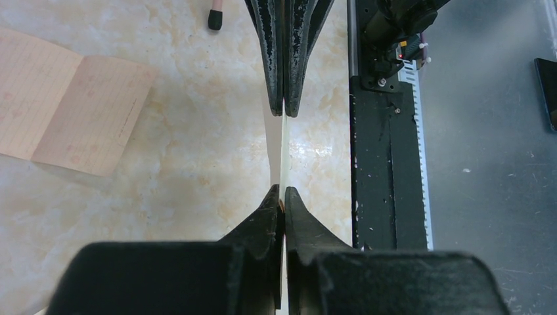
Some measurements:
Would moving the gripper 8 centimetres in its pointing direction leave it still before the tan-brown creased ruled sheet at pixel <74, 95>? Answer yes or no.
Yes
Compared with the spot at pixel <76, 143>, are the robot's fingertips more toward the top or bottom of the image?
Bottom
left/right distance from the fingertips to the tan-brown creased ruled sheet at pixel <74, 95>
Left 0.242 metres
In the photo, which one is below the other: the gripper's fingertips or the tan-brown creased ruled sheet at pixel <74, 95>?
The gripper's fingertips
